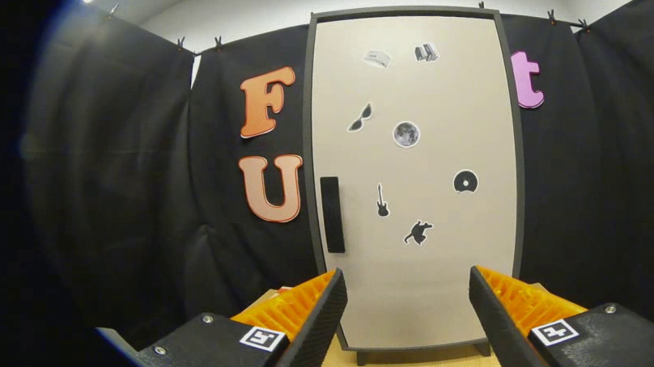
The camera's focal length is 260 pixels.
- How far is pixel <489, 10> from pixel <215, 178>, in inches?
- 50.1 in.
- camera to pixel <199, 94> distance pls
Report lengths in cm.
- 120.0 cm.
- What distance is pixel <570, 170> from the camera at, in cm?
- 77.0 cm.
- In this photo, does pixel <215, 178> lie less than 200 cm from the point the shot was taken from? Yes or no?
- Yes.
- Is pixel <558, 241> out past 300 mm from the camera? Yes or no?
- Yes.
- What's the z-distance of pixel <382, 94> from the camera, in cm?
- 40.8 cm.
